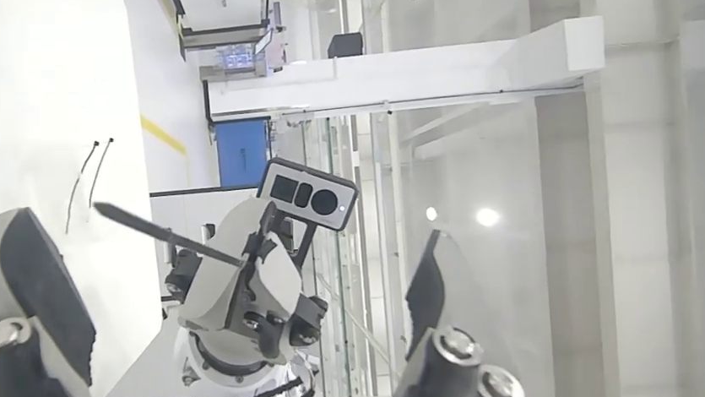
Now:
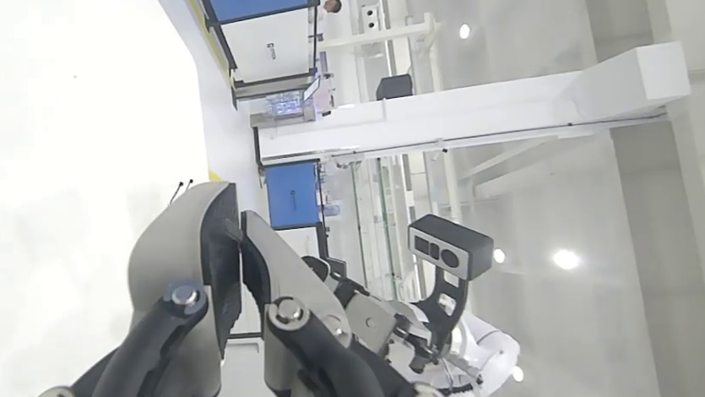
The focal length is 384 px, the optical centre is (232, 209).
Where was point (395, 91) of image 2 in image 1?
[346, 50]
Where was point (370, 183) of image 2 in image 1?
[319, 143]
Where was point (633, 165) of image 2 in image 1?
[555, 130]
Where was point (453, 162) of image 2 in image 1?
[397, 124]
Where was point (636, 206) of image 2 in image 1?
[554, 168]
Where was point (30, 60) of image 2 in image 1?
out of view
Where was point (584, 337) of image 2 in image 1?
[499, 285]
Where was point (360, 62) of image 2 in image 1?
[314, 16]
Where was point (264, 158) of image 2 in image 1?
[214, 114]
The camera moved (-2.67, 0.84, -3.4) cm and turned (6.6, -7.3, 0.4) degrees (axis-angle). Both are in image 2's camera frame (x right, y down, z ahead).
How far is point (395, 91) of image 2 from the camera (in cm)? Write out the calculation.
Same point in image 1: (346, 50)
Lens distortion: small
Without the rotation = (346, 50) rotated by (-6.6, 7.3, -0.4) degrees = (395, 93)
Shift in y = 93 - 91 = 2 px, too small to triangulate
Depth by eye ≈ 339.0 cm
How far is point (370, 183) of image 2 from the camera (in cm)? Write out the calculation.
Same point in image 1: (319, 143)
Lens distortion: small
Without the rotation = (319, 143) rotated by (-6.6, 7.3, -0.4) degrees = (370, 185)
Shift in y = 185 - 183 = 2 px, too small to triangulate
Depth by eye ≈ 477.7 cm
